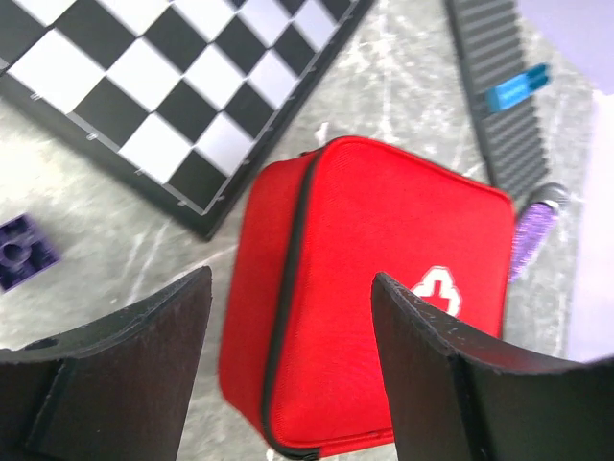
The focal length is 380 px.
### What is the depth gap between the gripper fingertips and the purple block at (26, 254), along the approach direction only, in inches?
1.5in

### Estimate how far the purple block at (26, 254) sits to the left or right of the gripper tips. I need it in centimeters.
15.0cm to the left

